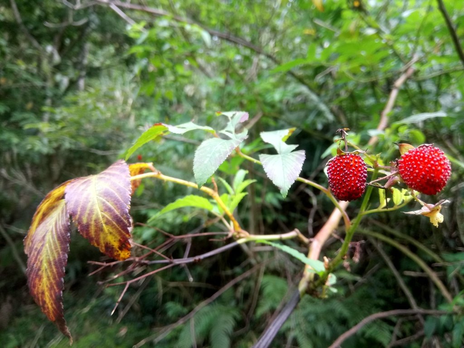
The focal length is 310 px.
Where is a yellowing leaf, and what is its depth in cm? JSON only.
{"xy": [49, 255], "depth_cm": 12.3}
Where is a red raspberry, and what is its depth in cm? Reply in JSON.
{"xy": [425, 169], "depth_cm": 10.9}
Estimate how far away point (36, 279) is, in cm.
12.2
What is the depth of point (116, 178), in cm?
13.3
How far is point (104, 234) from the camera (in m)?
0.124
